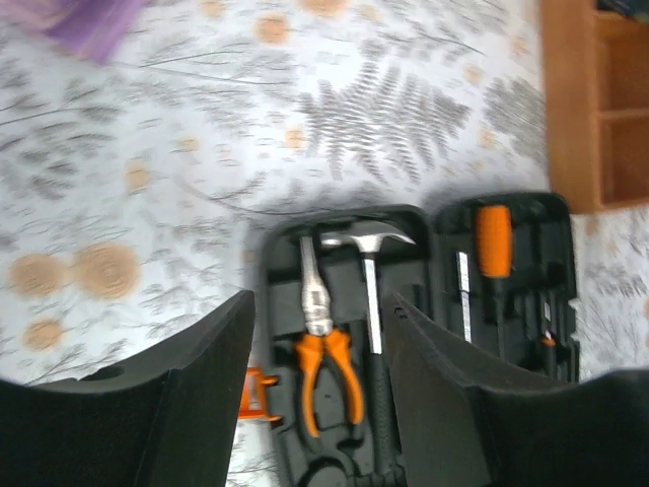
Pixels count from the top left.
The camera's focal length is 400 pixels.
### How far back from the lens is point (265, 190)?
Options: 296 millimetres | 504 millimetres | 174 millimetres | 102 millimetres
296 millimetres

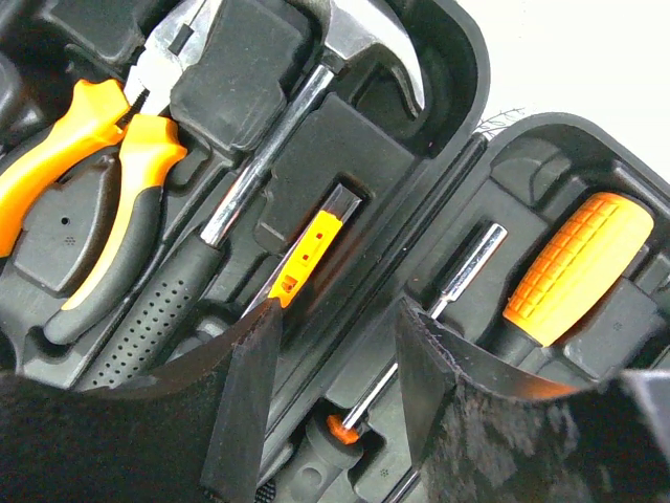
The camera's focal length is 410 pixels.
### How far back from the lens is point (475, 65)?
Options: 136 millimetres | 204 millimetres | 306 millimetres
136 millimetres

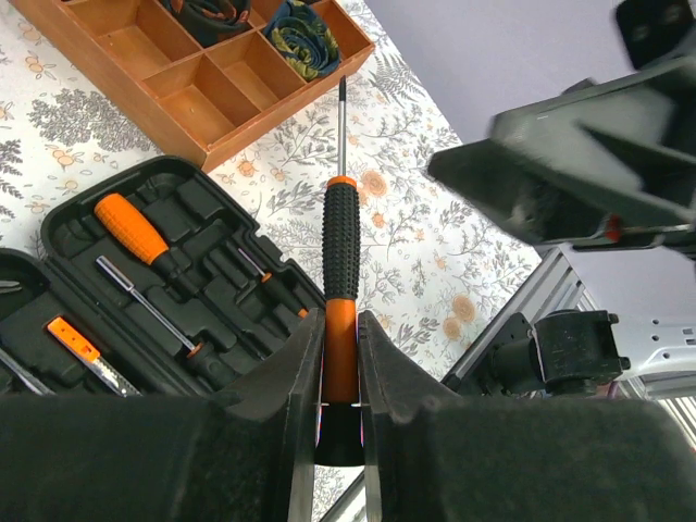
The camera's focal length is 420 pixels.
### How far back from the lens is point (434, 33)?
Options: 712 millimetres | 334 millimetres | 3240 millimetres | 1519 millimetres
712 millimetres

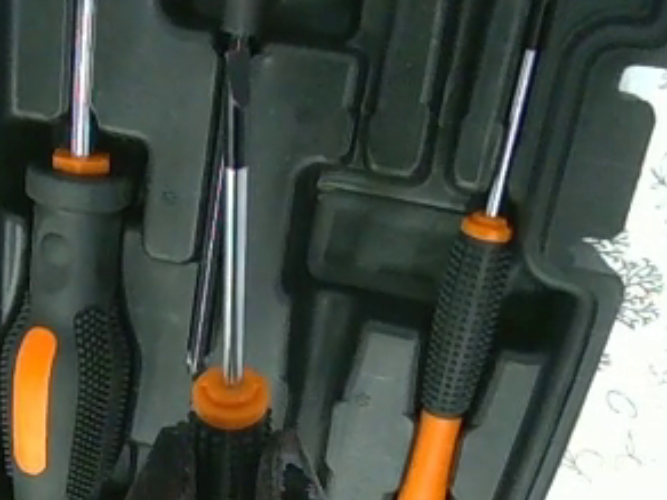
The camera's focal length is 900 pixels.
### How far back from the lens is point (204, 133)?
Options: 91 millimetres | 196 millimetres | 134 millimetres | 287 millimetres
196 millimetres

